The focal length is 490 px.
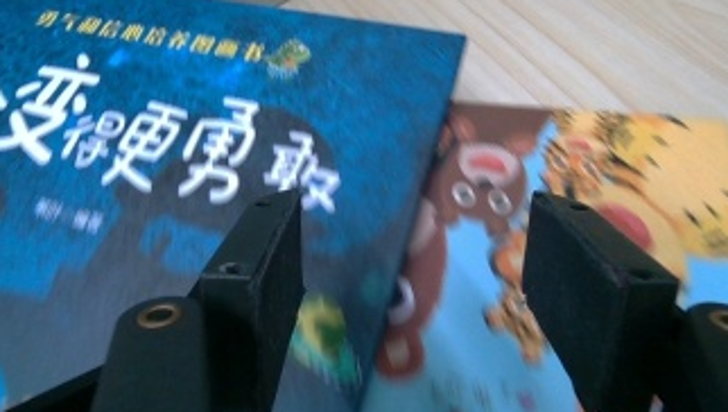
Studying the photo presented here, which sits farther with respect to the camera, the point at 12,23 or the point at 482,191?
the point at 12,23

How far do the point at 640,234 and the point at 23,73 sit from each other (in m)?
0.200

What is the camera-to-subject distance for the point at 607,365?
6.9 cm

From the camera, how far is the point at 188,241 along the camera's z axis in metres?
0.130

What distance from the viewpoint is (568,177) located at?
13.7 centimetres

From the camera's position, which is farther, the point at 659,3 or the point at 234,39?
the point at 659,3

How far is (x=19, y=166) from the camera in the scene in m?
0.147

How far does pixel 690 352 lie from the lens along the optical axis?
0.200ft

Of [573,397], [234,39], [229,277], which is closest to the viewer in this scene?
[229,277]

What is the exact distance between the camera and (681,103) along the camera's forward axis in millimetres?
177

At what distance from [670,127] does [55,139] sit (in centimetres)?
18.5

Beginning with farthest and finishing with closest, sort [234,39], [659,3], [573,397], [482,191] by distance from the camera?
[659,3], [234,39], [482,191], [573,397]

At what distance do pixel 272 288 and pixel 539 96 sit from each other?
0.487 ft

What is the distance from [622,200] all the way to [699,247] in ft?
0.070

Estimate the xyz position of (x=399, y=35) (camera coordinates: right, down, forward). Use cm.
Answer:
(1.1, -5.4, 15.4)

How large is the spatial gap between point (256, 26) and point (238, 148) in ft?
0.162

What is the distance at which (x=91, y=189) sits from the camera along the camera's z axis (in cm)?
14.1

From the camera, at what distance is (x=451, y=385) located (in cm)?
11.7

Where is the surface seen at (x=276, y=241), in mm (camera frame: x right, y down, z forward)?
(-14, 5, 78)

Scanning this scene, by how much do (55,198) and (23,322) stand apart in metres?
0.036

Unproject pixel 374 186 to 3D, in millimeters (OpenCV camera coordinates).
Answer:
(3, -5, 132)

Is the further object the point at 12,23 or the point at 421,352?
the point at 12,23

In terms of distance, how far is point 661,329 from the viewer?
0.066 m
